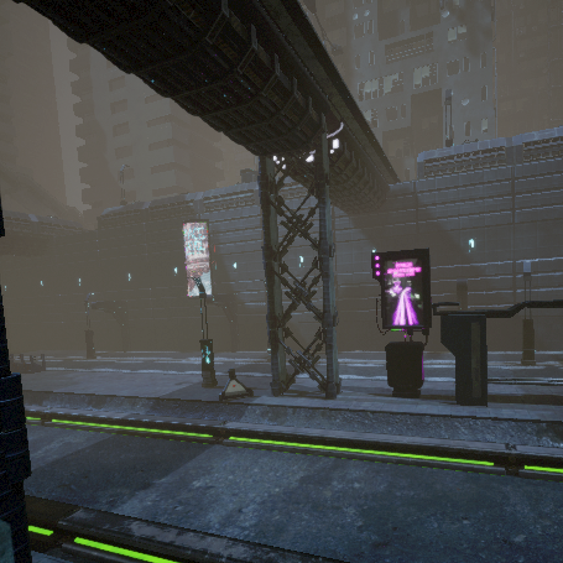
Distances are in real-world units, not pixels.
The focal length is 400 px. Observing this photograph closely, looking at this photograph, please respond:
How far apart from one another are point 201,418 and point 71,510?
6969 mm

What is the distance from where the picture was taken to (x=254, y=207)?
33.1 meters

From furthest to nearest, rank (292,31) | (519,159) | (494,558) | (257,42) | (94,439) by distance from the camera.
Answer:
(519,159), (94,439), (292,31), (257,42), (494,558)

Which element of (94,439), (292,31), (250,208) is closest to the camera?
(292,31)

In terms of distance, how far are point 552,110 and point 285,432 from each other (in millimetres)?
65546

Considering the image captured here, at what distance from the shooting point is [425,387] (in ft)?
56.4

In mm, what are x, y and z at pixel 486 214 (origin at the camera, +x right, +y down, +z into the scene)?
(13485, -4248, 25988)

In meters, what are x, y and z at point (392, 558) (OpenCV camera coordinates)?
(2.32, 5.78, 7.53)

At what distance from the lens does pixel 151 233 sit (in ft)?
123

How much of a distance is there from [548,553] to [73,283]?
44.3 meters

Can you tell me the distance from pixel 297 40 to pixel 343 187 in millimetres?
10134

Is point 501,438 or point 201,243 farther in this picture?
point 201,243

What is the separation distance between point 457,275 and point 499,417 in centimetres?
1555

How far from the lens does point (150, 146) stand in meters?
56.3

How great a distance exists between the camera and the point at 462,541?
7.90 meters

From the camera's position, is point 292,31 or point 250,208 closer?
point 292,31

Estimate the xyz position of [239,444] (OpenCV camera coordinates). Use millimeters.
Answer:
(-1571, 6185, 14365)

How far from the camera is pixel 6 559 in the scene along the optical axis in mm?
4523

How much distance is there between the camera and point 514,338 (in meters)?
25.2

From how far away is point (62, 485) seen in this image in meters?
12.2

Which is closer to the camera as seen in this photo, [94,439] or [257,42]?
[257,42]

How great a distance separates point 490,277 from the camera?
25.8 metres

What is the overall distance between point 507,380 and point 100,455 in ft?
50.8
